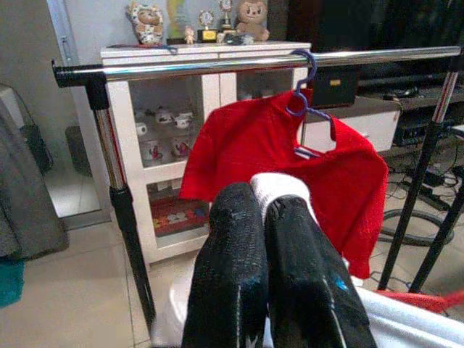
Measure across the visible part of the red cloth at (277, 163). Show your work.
Physical span ~ 35.0 cm
Edges: (202, 129), (382, 210)
Span in the image = sqrt((382 - 202)**2 + (210 - 129)**2) = 197 px
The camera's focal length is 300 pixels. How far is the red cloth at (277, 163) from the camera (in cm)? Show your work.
Depth = focal length * physical span / span in the image = 300 * 35.0 / 197 = 53.3 cm
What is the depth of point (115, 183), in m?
0.455
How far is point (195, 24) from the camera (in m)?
1.095
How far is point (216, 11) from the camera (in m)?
1.101
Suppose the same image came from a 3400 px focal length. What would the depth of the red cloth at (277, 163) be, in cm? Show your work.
Depth = focal length * physical span / span in the image = 3400 * 35.0 / 197 = 604.1 cm
